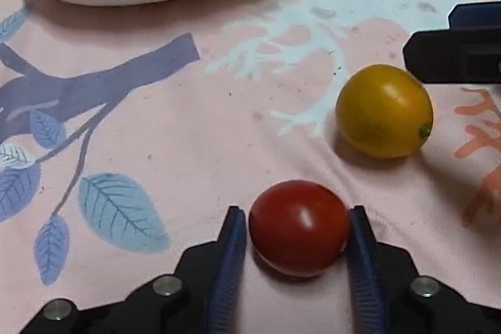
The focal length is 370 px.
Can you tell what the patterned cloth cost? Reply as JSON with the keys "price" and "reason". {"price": null, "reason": "The photo doesn't show what the cloth cost, so I can't tell."}
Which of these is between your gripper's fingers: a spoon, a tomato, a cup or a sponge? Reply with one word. Tomato
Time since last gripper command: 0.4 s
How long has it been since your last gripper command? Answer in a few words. 0.4 s
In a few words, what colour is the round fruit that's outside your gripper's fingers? Yellow-orange
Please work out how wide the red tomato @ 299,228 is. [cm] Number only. 3.1
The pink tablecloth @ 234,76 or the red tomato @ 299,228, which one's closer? red tomato
